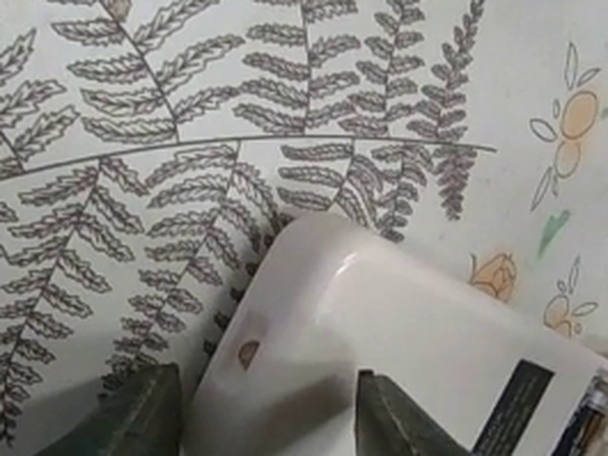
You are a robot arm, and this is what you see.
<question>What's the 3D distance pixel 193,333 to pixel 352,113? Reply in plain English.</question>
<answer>I'd say 0.046m.</answer>
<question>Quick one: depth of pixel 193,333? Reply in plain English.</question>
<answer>I'd estimate 0.150m.</answer>
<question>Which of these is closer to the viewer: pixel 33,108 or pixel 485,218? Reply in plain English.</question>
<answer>Should be pixel 33,108.</answer>
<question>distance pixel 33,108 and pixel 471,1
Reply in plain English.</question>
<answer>Somewhere around 0.086m.</answer>
